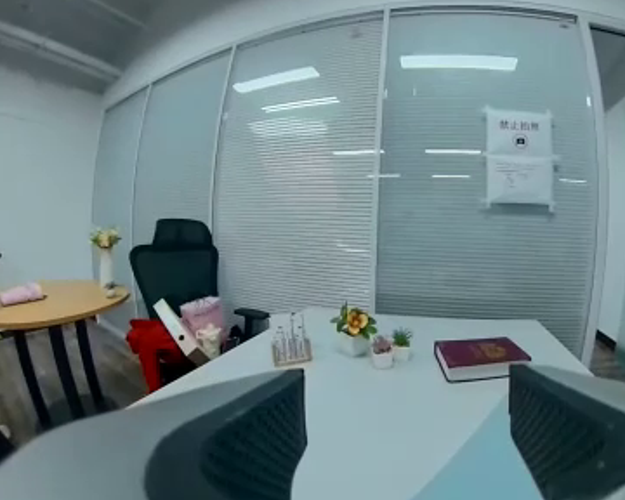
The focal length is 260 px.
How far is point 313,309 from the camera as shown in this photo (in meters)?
1.162

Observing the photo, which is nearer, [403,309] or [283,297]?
[403,309]

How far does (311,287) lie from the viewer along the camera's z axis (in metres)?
1.415

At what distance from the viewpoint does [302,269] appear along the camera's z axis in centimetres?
143.4

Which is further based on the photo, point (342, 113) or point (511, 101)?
point (342, 113)

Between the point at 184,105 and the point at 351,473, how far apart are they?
2349 millimetres

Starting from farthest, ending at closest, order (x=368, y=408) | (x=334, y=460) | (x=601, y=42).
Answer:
(x=601, y=42) → (x=368, y=408) → (x=334, y=460)

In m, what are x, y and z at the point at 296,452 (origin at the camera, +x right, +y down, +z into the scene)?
(-0.010, 0.070, 0.083)

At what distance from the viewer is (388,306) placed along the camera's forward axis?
1.228 metres

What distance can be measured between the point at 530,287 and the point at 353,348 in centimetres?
87.9

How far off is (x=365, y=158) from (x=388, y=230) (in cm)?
37.0

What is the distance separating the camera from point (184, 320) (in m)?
1.395

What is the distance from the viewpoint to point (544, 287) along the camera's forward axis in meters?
0.862

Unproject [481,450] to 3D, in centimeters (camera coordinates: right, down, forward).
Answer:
(19.9, 27.8, 25.1)

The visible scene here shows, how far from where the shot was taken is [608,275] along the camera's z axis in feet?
4.445

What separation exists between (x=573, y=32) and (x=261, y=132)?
1847 millimetres

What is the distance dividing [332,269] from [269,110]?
100.0 cm

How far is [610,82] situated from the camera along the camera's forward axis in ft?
2.677

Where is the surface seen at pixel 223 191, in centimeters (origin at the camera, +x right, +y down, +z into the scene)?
(-56.4, -35.2, 169.3)

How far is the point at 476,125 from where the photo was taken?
963mm

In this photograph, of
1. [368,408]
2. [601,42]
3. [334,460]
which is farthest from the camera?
[601,42]

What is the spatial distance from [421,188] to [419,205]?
0.271 feet

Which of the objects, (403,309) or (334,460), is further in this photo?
(403,309)
